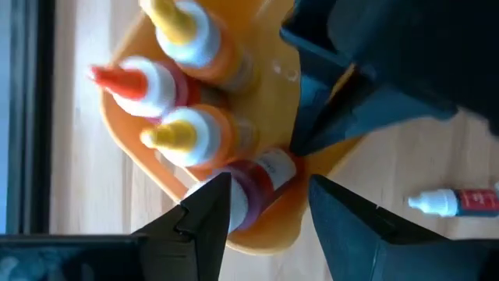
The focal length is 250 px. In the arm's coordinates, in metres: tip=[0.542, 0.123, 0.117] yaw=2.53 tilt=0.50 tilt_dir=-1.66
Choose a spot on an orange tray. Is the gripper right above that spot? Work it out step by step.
Orange tray: pixel (252, 16)
Where the gripper would land: (283, 182)
Offset right in the picture ≈ -0.028 m
Offset up in the picture ≈ 0.124 m
Picture right, in the arm's axes = (cos(yaw), sin(yaw)) = (cos(2.53), sin(2.53)) = (-0.819, 0.574)
Picture up, in the arm's axes = (-sin(yaw), cos(yaw)) = (-0.574, -0.819)
Move = offset right * picture right + offset up * picture up = -0.028 * (-0.819, 0.574) + 0.124 * (-0.574, -0.819) = (-0.048, -0.118) m
Goal = tip + move = (0.542, 0.123) + (-0.048, -0.118) = (0.494, 0.005) m
Distance to move = sqrt((-0.048)^2 + (-0.118)^2) = 0.127 m
Lined up (within 0.02 m)? 0.127 >= 0.02, so no
